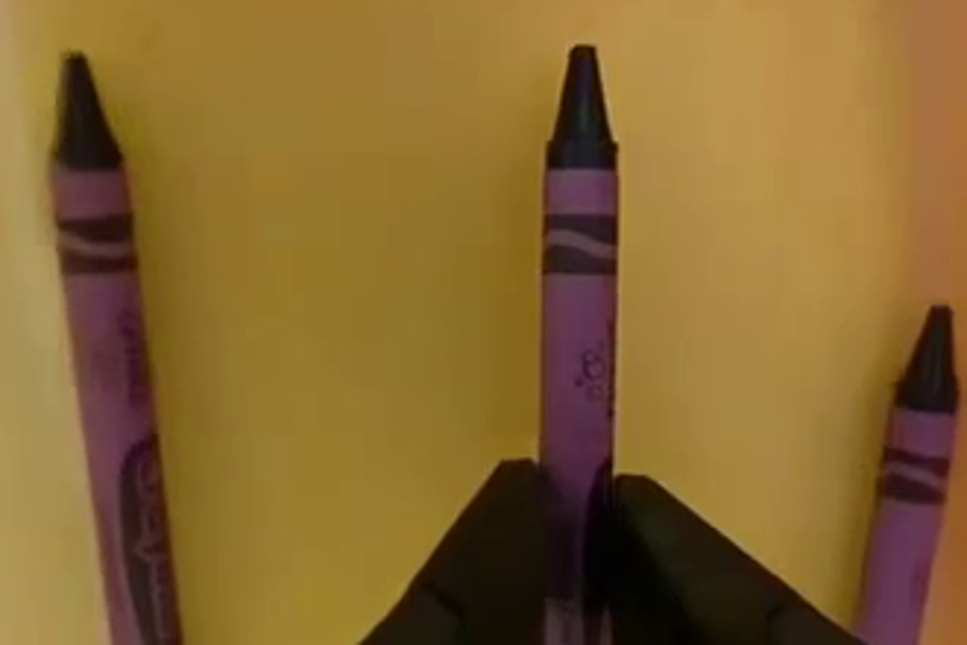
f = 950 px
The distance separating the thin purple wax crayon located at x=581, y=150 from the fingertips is 41 mm.
